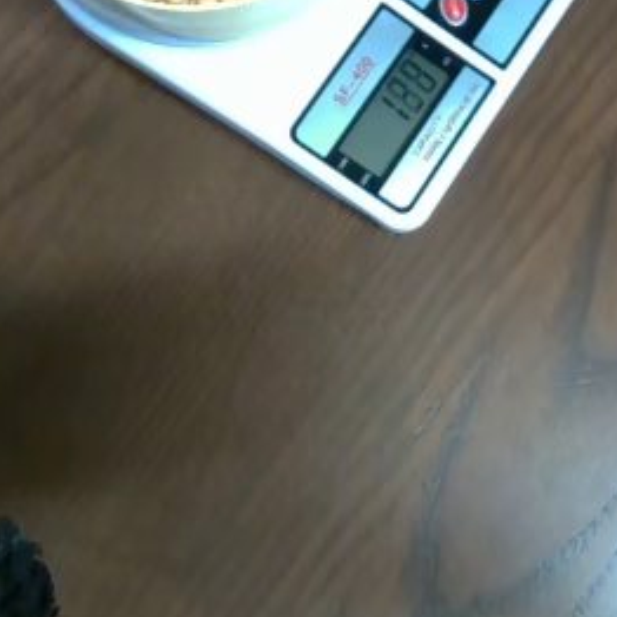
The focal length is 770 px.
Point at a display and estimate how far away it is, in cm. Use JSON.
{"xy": [410, 90], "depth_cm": 30.3}
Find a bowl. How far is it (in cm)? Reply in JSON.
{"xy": [210, 22], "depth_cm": 27.4}
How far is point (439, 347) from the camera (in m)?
0.30
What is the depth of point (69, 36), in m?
0.32
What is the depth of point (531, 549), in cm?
29.3
